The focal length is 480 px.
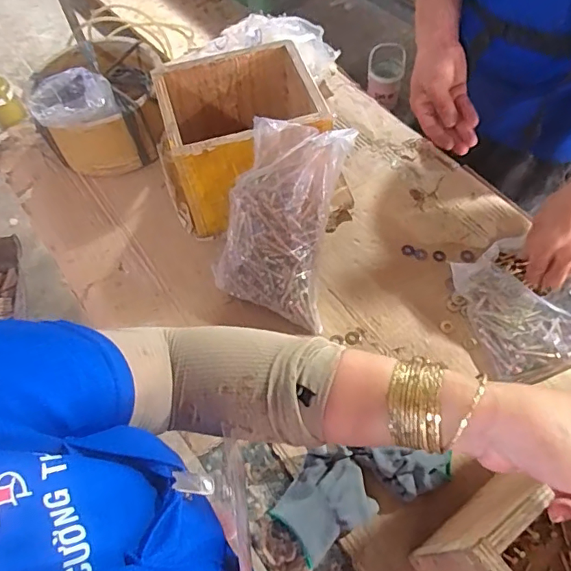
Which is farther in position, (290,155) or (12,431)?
(290,155)

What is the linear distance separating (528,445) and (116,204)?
0.711m

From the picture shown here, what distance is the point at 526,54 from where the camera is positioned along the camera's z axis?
665mm

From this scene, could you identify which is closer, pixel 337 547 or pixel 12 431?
pixel 12 431

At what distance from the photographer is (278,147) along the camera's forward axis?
1.989ft

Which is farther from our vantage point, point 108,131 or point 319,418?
point 108,131

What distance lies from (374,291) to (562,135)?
1.204 feet

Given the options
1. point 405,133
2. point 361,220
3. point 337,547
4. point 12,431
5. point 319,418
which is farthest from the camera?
point 405,133

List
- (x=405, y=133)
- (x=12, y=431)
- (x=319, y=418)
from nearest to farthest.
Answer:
(x=12, y=431) < (x=319, y=418) < (x=405, y=133)

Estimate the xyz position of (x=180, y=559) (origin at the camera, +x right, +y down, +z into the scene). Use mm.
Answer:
(-50, 131, 231)

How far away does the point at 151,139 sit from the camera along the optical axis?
0.800 meters

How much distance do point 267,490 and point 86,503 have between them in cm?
37.4

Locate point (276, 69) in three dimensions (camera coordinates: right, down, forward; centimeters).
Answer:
(-1.3, -32.5, 72.7)

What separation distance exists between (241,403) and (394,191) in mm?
558

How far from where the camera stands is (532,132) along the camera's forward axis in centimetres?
73.6

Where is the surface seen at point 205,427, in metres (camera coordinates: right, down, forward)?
(-0.057, 0.100, 0.342)

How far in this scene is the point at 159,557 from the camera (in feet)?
0.729

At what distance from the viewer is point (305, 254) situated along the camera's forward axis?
0.629 meters

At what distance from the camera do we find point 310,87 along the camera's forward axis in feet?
2.140

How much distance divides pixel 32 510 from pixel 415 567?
0.414 meters

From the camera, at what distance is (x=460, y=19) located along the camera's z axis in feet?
2.289

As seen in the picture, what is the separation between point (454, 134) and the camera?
0.697 m

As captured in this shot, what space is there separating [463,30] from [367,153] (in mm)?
223
